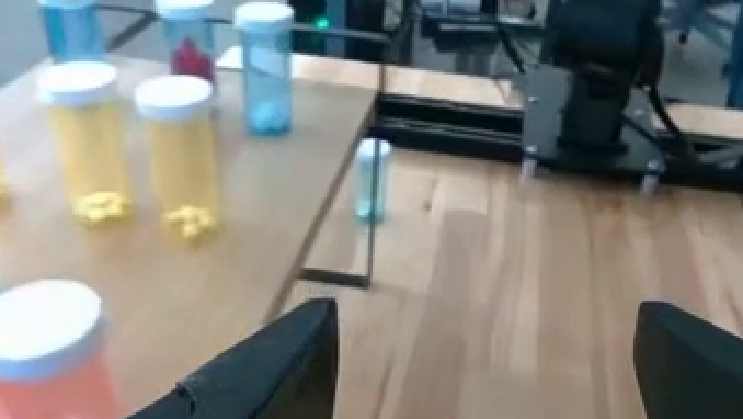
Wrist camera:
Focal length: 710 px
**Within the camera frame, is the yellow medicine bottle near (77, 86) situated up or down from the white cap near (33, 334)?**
up

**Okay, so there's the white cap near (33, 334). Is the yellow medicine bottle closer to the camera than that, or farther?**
farther

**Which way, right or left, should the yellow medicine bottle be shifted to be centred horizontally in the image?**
right

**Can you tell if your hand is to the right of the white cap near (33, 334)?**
yes

